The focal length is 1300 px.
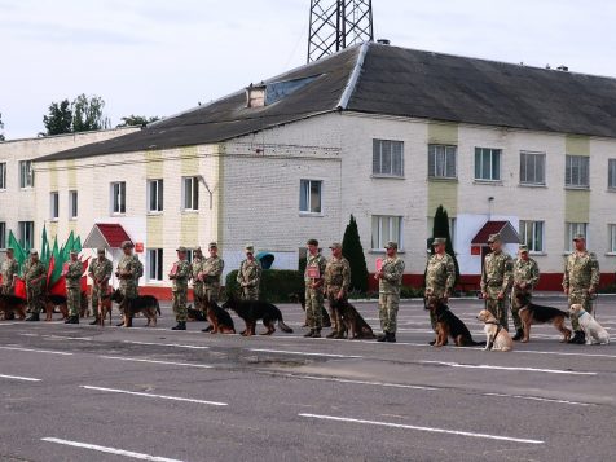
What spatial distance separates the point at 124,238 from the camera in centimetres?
5251

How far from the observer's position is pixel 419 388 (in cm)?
1603

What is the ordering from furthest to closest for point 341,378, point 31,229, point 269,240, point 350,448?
point 31,229 > point 269,240 > point 341,378 > point 350,448

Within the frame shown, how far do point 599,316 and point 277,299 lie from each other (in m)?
13.4

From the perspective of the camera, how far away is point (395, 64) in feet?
186

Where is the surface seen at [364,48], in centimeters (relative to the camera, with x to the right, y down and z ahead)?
(246, -797, 5683)

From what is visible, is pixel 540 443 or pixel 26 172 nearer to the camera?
pixel 540 443

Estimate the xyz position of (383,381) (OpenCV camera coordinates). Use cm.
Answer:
(99, 196, 1702)

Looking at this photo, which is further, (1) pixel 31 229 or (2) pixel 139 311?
(1) pixel 31 229

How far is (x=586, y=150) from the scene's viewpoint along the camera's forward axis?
2255 inches

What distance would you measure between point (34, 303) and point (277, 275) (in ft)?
42.5

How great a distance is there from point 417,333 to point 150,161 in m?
25.4

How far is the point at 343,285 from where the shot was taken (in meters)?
25.6

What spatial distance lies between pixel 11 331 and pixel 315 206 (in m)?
21.9

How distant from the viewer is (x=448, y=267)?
23689 mm

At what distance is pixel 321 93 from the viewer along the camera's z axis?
53119mm

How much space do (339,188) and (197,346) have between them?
87.9ft

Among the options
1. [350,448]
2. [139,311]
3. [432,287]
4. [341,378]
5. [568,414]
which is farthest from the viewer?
[139,311]

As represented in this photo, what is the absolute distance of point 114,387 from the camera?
16.5 meters

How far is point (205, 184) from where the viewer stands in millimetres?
47983

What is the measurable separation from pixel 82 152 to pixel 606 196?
76.9 feet

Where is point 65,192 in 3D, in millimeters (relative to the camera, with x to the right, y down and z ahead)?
(-10593, -1698, 57674)
